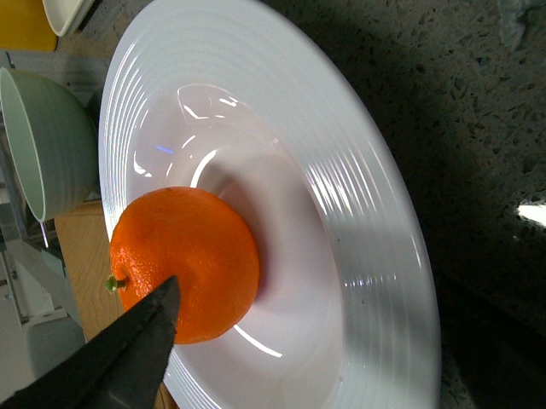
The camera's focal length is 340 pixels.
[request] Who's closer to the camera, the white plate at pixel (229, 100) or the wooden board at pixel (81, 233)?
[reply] The white plate
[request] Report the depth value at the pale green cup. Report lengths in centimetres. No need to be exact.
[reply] 26 cm
